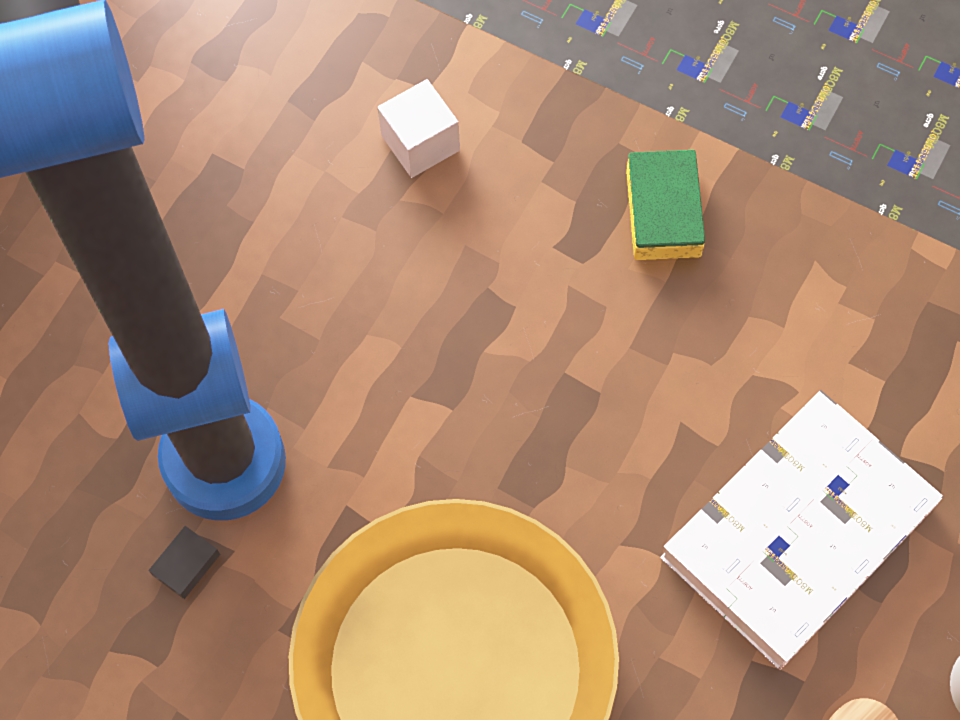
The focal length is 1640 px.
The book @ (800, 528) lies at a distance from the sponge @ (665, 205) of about 0.3 m.
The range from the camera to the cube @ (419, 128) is 1.4 m.
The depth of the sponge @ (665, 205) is 1.3 m.
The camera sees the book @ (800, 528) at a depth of 1.2 m.
